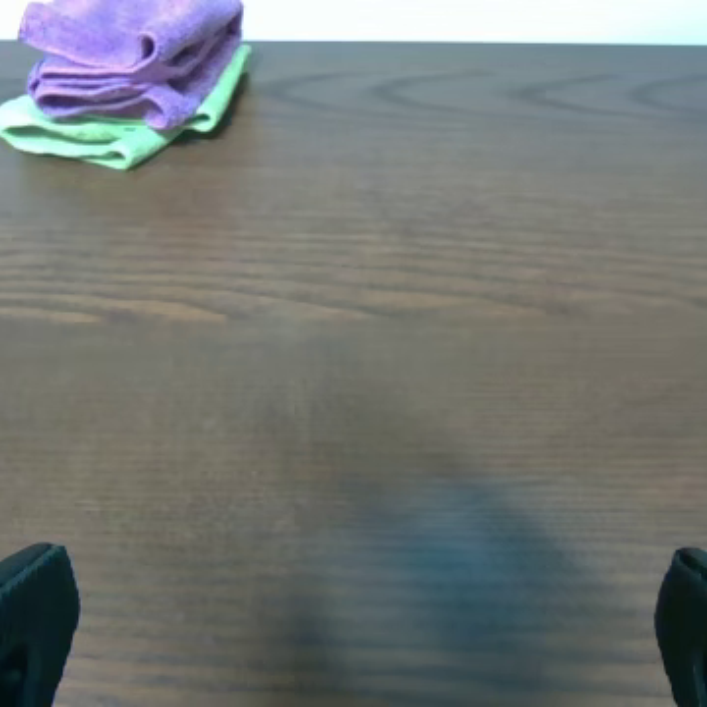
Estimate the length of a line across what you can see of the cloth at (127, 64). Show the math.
Actual size ≈ 12.0 cm
Opposite edges: (38, 64), (226, 64)
Size in pixels = 226 - 38 = 188 px
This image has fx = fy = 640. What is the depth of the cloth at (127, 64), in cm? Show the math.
Distance = focal length * actual size / size in pixels = 640 * 12.0 / 188 = 40.9 cm
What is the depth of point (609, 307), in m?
0.331
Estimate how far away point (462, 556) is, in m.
0.235
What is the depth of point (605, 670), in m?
0.209
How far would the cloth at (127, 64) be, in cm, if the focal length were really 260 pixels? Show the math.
Distance = focal length * actual size / size in pixels = 260 * 12.0 / 188 = 16.6 cm
